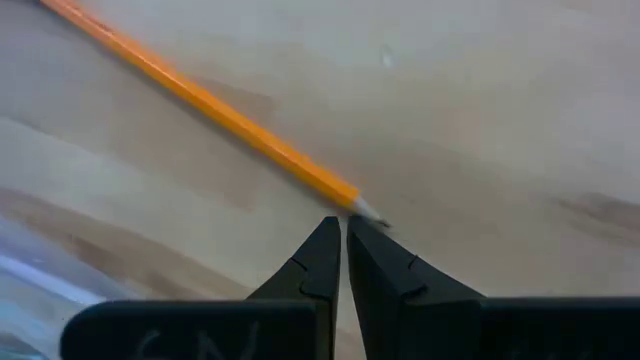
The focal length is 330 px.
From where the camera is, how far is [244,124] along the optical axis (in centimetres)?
12.2

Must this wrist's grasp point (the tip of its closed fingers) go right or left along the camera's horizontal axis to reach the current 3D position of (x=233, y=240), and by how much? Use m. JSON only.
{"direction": "left", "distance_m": 0.045}

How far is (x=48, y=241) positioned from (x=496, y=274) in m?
0.209

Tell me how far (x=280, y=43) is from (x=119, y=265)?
0.422ft

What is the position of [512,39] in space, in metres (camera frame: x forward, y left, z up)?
(0.093, -0.056, 0.040)

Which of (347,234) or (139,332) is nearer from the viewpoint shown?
(139,332)

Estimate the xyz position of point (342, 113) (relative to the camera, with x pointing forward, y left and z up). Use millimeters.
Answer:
(111, -8, 23)

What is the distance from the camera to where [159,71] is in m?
0.131

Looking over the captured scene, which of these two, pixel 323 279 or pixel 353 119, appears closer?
pixel 323 279

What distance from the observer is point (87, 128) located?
0.483ft

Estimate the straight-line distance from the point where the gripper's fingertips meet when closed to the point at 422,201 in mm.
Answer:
27

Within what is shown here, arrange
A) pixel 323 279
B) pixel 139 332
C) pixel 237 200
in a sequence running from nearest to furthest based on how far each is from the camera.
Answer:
1. pixel 139 332
2. pixel 323 279
3. pixel 237 200

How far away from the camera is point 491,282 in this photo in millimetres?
106

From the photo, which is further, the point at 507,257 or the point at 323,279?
the point at 507,257

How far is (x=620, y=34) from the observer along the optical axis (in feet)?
0.281

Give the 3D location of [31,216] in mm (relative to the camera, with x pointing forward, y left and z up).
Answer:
(169, 150, -20)

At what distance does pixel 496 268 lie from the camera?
0.105m

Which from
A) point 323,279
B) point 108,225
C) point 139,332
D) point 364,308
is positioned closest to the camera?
point 139,332

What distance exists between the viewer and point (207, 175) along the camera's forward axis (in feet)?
0.433

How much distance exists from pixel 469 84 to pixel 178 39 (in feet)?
0.351

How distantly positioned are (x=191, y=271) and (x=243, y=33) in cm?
10.1

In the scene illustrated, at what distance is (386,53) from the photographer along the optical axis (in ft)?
0.341

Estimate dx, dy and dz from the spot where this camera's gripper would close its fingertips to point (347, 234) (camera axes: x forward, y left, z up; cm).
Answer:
(-0.2, 0.1, 0.0)

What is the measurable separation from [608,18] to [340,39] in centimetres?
7.3

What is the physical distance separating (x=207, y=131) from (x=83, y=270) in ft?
0.348

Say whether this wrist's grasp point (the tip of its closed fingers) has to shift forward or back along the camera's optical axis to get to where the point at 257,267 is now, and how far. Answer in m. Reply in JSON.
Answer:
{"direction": "forward", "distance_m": 0.023}

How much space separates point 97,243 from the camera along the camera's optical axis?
0.517 feet
